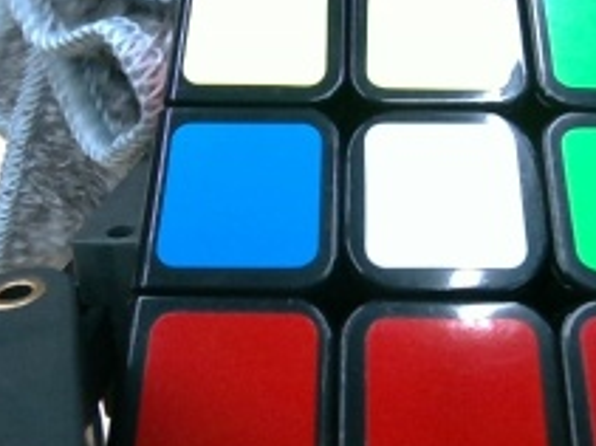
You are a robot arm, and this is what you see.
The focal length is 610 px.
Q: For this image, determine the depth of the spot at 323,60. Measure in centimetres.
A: Approximately 8.1cm.
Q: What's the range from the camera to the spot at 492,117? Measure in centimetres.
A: The depth is 7.6cm.
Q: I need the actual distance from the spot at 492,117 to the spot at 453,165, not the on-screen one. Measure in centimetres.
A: Roughly 0.8cm in a straight line.
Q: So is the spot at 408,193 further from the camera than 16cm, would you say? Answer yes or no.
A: no
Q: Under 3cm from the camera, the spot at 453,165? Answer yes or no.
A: no
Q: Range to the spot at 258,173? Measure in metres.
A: Roughly 0.077m from the viewpoint.
